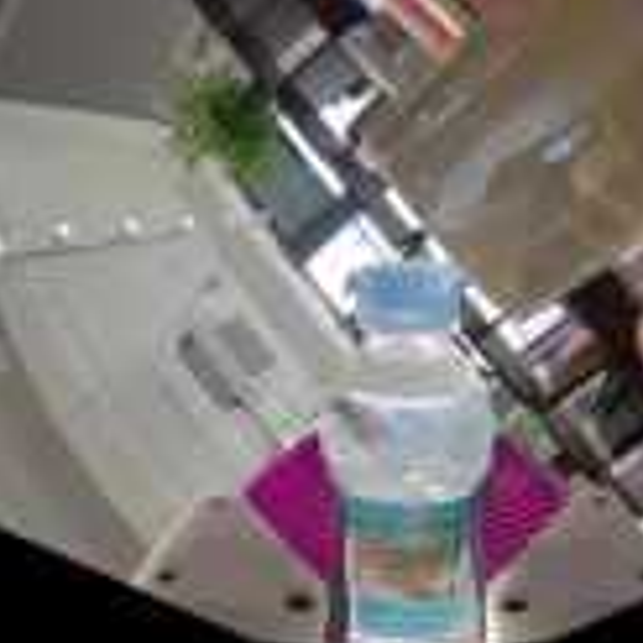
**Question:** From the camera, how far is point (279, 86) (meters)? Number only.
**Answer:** 1.558

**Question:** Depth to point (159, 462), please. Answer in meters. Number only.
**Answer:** 3.909

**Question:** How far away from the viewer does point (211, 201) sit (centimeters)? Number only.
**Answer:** 636.6

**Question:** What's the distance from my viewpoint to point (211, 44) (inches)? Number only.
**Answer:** 69.5

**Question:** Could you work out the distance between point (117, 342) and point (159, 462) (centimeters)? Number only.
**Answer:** 123.7

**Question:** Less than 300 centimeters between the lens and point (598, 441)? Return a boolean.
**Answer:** true

